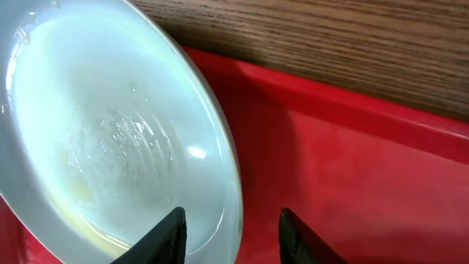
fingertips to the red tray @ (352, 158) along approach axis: 1.9 cm
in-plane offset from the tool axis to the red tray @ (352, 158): right by 5.3 cm; up by 1.6 cm
